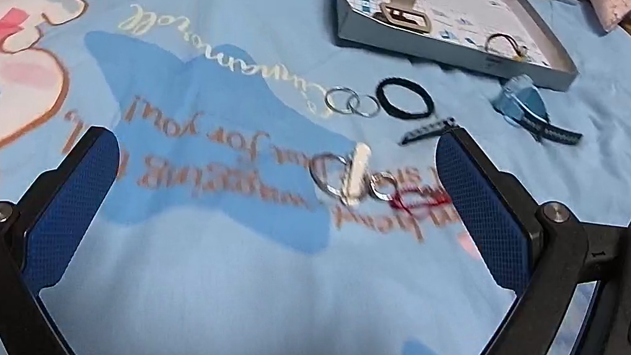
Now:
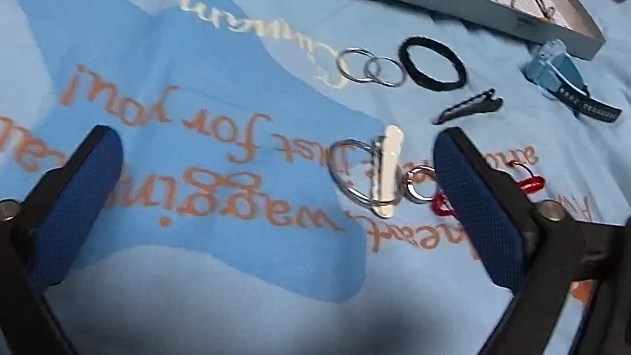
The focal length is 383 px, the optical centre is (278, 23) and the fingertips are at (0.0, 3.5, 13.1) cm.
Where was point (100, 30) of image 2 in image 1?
[148, 72]
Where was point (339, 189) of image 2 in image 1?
[316, 185]
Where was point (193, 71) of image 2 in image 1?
[214, 102]
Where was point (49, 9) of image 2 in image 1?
[111, 56]
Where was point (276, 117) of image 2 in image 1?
[273, 135]
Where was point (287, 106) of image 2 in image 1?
[282, 128]
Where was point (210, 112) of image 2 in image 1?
[226, 129]
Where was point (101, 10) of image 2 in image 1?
[148, 58]
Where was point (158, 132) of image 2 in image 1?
[190, 140]
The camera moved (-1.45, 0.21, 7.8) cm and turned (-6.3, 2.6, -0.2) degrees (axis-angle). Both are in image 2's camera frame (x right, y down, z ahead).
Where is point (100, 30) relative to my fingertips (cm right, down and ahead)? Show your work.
Match in image 1: (148, 72)
Lens distortion: too large to triangulate
Estimated depth ≈ 17.0 cm
Right of the camera ≈ -8.6 cm
Down from the camera ≈ 0.3 cm
From the fingertips = (right, down, depth) - fingertips = (-8.6, 0.3, 17.0) - (0.0, 3.5, 13.1) = (-8.6, -3.2, 3.9) cm
Would the fingertips close on that exact spot? no
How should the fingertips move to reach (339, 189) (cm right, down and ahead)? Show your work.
Match in image 1: (316, 185)
Lens distortion: significant, but it mostly cancels in the depth
Corrected for the turn = (316, 185) rotated by (6.3, -2.6, 0.2) degrees = (297, 137)
Parallax in y = 137 - 189 = -52 px
Pixels from centre = 137 - 23 = 114 px
Depth = (focal length × move down - pixels from centre × move ahead) / parallax = (383 × 0.21 - 114 × 7.8) / (-52) = (80.43 - 889.2) / (-52) = -808.77 / (-52) = 15.6 cm
Right of the camera ≈ 2.7 cm
Down from the camera ≈ 7.3 cm
From the fingertips = (right, down, depth) - fingertips = (2.7, 7.3, 15.6) - (0.0, 3.5, 13.1) = (2.7, 3.8, 2.5) cm
Would the fingertips close on that exact spot? no
